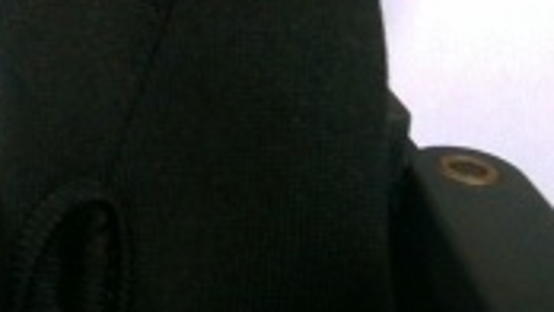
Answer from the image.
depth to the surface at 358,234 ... 79 mm
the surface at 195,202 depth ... 75 mm
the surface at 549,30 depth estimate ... 170 mm
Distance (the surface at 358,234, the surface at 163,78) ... 27 mm
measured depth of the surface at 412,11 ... 162 mm
